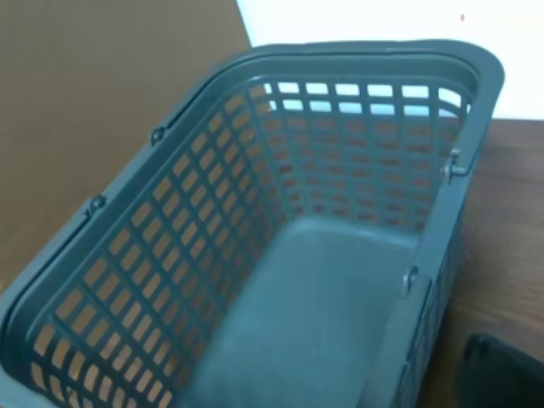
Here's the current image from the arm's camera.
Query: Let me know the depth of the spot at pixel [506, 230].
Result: 65.0 cm
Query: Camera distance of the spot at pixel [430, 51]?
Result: 46.8 cm
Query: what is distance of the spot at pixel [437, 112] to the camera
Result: 50.2 cm
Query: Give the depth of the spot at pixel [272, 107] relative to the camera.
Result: 59.7 cm
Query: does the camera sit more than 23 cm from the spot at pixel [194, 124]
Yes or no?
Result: yes
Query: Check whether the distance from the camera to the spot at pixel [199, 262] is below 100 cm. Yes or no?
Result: yes
